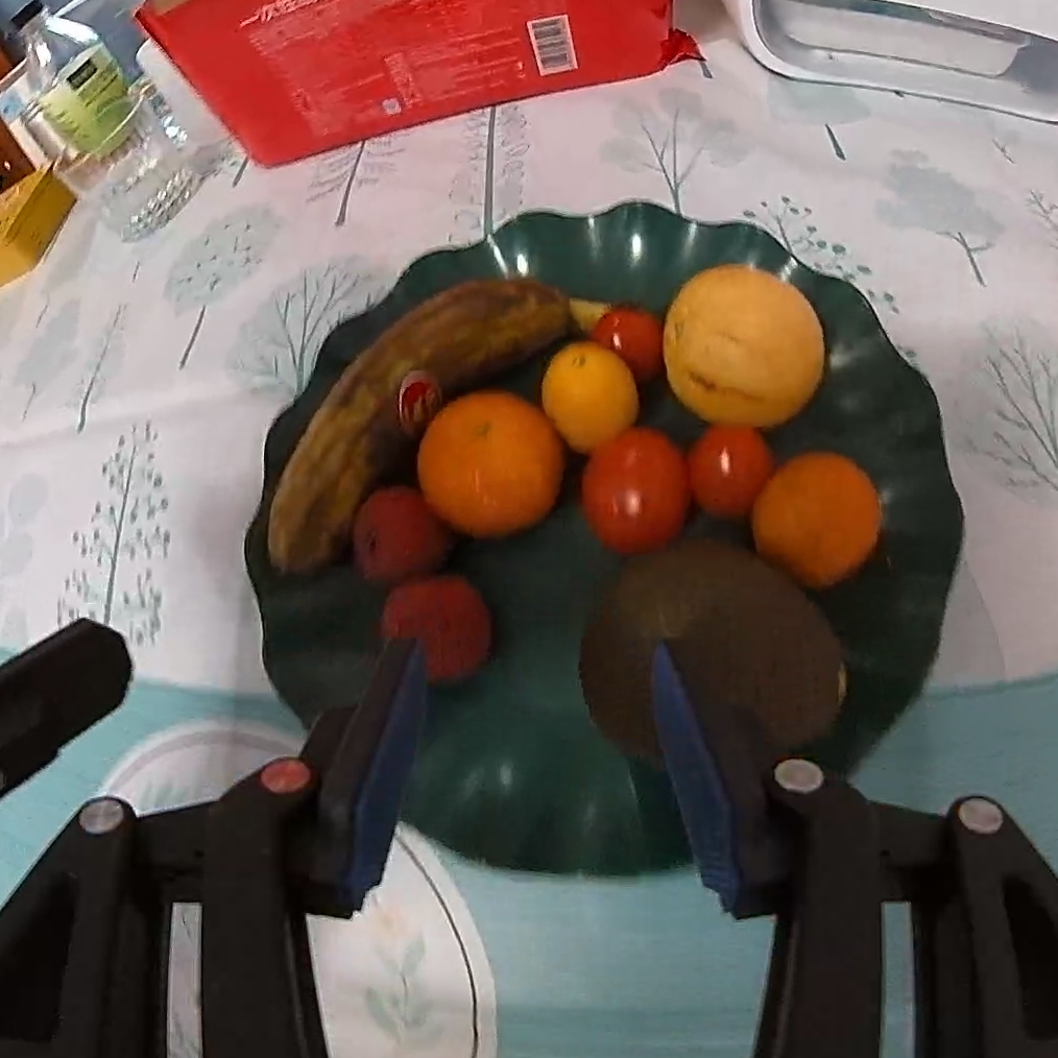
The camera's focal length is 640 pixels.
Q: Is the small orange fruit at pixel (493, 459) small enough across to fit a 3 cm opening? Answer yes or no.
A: no
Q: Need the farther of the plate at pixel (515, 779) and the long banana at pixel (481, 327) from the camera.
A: long banana
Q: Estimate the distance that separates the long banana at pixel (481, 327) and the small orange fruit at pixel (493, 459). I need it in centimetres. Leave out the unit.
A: 5.7
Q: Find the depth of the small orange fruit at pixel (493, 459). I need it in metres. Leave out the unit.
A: 0.190
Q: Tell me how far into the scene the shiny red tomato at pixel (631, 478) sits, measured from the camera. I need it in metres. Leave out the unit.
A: 0.188
